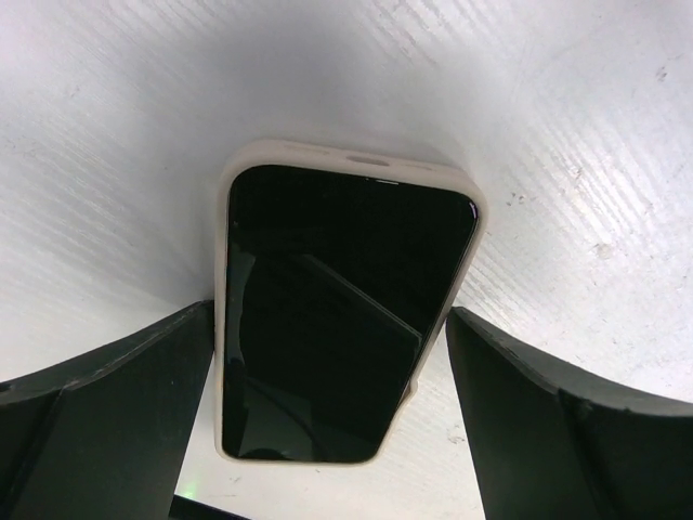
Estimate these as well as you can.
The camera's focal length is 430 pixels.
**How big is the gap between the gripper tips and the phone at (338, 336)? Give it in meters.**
roughly 0.009 meters

